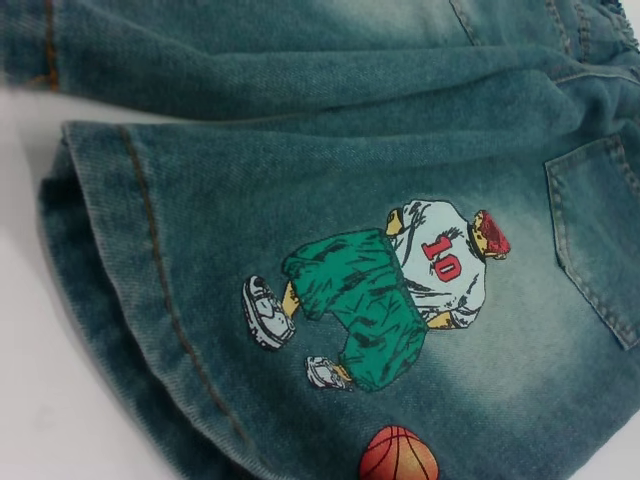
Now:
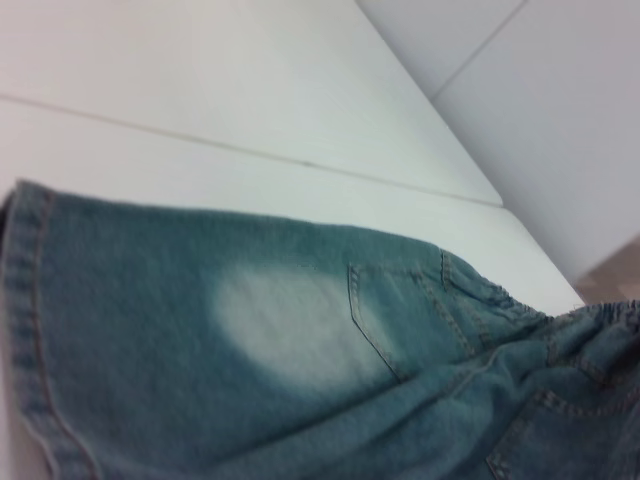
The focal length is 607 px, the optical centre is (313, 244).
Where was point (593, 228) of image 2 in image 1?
out of view
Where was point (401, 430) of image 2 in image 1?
[472, 88]
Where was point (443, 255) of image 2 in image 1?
out of view
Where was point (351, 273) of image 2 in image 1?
out of view
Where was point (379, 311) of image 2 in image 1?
out of view
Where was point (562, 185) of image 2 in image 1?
out of view
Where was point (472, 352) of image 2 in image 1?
[567, 43]
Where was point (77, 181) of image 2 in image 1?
out of view
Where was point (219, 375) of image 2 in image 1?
out of view
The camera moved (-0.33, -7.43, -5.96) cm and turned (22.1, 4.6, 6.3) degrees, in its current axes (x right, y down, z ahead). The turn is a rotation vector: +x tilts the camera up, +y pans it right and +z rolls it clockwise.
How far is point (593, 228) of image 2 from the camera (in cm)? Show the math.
Same point in image 1: out of view, so can't triangulate
Depth by eye: about 89.9 cm
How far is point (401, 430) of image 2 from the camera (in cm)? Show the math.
Same point in image 1: (472, 88)
Lens distortion: small
Corrected for the turn = (472, 88) rotated by (-22.1, -4.6, -6.3) degrees = (412, 313)
Disparity in y = 313 - 430 = -117 px
Pixels from centre = 313 - 244 = 69 px
Depth = (focal length * move down - pixels from centre * move ahead) / disparity = (607 * (-7.43) - 69 * (-5.96)) / (-117) = (-4510.01 - (-411.24)) / (-117) = -4098.77 / (-117) = 35.0 cm
